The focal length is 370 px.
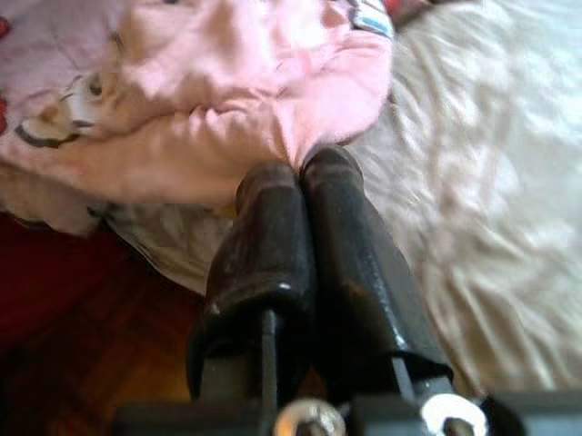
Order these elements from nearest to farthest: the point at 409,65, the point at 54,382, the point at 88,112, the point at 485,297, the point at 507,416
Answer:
1. the point at 507,416
2. the point at 88,112
3. the point at 485,297
4. the point at 409,65
5. the point at 54,382

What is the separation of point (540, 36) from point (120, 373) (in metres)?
0.986

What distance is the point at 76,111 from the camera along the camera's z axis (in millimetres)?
289

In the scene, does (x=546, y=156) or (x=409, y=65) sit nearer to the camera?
(x=546, y=156)

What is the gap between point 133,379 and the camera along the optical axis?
797 mm

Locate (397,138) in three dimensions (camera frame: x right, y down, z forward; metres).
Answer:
(0.126, -0.089, 0.418)

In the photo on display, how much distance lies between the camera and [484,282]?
1.101ft

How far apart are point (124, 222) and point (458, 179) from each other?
40.2 cm

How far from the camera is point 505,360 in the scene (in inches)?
12.38

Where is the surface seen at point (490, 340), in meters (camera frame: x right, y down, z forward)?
(0.178, 0.110, 0.319)

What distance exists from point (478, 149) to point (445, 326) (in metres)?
0.207

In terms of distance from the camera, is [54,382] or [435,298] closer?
[435,298]

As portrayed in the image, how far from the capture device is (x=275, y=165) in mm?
83

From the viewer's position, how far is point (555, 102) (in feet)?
1.460

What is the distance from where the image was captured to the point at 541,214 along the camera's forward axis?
367 millimetres

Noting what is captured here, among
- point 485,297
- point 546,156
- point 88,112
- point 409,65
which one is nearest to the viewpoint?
point 88,112

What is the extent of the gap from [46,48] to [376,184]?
0.430 m

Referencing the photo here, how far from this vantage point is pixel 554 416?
49mm

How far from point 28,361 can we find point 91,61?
75.8 cm

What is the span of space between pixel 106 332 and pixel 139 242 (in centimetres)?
45.3

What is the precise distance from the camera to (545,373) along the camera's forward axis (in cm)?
30.8

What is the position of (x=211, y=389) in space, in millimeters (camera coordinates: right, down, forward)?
(-14, 33, 68)

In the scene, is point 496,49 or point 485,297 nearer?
point 485,297
